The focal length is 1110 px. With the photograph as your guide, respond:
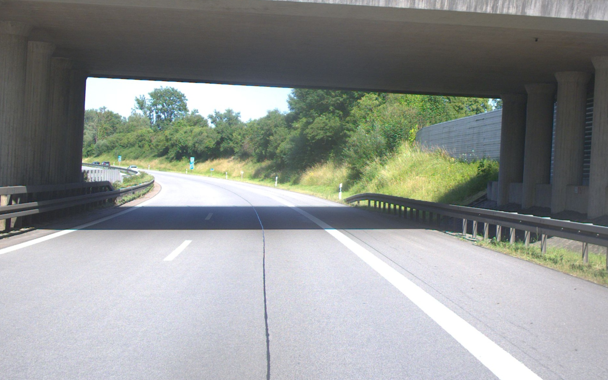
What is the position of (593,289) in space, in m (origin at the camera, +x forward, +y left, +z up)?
(14.90, -3.89, -1.33)

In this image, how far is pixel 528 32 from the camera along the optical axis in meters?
26.8

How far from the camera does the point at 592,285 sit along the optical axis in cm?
1561

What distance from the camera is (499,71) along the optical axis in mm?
34721

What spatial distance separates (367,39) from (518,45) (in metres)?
3.95

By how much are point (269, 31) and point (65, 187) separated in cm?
889

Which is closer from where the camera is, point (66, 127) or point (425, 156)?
point (66, 127)

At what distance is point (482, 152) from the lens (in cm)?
5922

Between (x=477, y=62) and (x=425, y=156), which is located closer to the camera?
(x=477, y=62)

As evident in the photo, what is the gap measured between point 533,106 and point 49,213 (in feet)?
61.5

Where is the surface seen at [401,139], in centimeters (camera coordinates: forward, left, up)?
(7950, -696, 362)

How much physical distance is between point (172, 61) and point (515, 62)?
11190 mm

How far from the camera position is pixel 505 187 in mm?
43730

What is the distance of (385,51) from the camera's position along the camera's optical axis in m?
31.4

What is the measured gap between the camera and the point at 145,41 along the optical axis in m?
31.7

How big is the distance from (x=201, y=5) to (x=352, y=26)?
155 inches

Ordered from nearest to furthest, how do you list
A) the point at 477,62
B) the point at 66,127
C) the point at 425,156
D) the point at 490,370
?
1. the point at 490,370
2. the point at 477,62
3. the point at 66,127
4. the point at 425,156

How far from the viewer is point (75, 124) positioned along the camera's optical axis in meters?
37.1

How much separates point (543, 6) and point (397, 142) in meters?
55.7

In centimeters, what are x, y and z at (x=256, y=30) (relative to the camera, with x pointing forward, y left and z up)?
(2862, 124, 409)

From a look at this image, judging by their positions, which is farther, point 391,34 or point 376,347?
point 391,34

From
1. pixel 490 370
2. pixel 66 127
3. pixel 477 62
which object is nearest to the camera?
pixel 490 370

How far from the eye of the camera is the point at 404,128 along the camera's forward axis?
79108 millimetres
